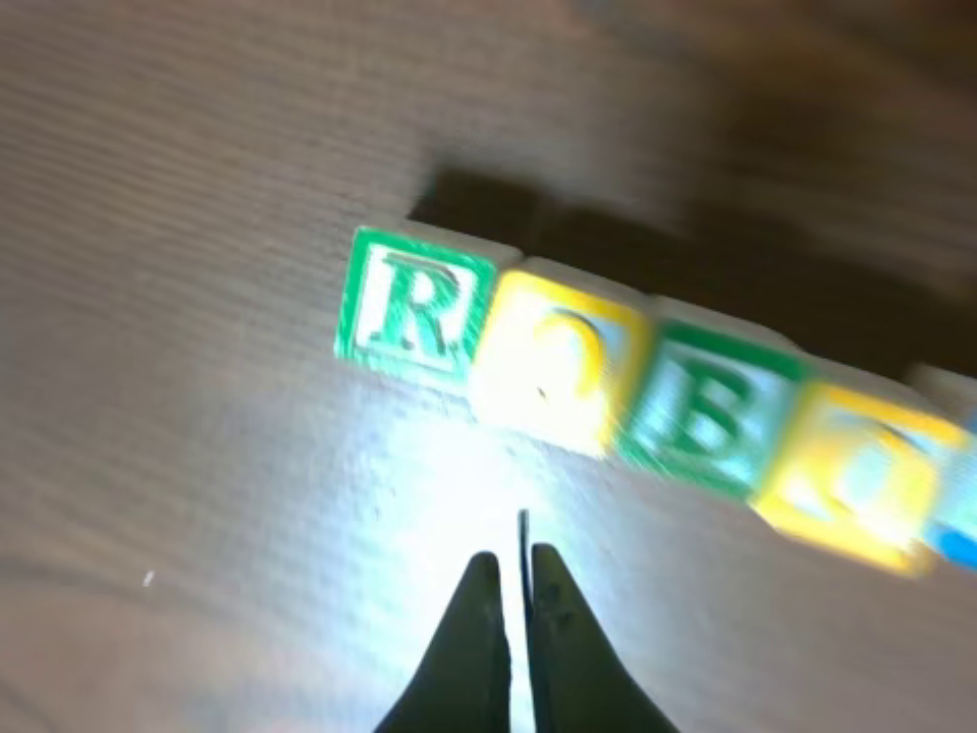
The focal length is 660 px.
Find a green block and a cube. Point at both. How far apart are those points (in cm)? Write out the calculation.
Green block: at (719, 387), depth ≈ 12.5 cm
Cube: at (566, 334), depth ≈ 12.8 cm
Gap across the image ≈ 3.0 cm
Depth gap = 12.8 - 12.5 = 0.3 cm
Straight-line distance = √(gap across the image² + depth gap²) = √(3.0² + 0.3²) = 3.0 cm
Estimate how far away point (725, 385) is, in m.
0.125
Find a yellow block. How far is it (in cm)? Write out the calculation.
Location: (851, 489)
Opposite edges: (782, 448), (935, 501)
Size in the image = √((935 - 782)² + (501 - 448)²) = 162 px
True size ≈ 2.9 cm
Depth = focal length · true size / size in the image = 660 · 2.9 / 162 = 11.8 cm
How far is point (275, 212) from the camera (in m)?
0.167
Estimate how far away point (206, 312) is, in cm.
17.7
